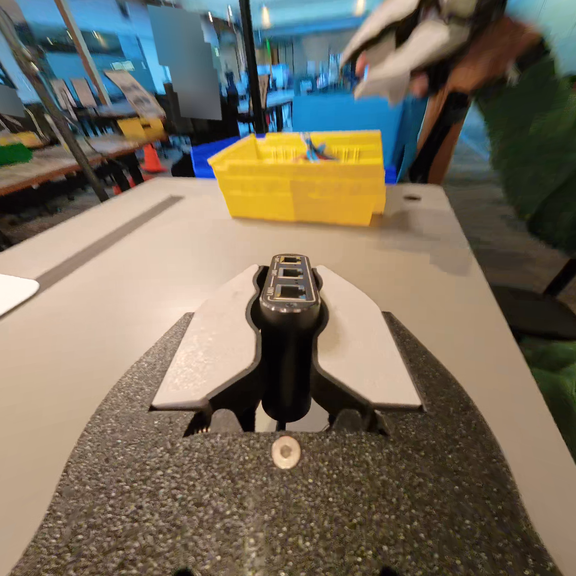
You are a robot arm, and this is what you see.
Q: Camera-to-spot at pixel x=438, y=102 range? No need to be exact.
A: around 1.18m
Q: For this image, determine the depth of the spot at pixel x=96, y=42. No need to be exact.
A: around 4.87m
Q: The spot at pixel x=39, y=400 is how far from the camera? No need to be exact.
A: around 0.22m
Q: Which of these two is further from the camera: the spot at pixel x=463, y=158, the spot at pixel x=462, y=9?
A: the spot at pixel x=463, y=158
Q: Compute the norm of the vector from the spot at pixel x=502, y=50 to the spot at pixel x=463, y=158. No need to be exact.
A: around 4.20m
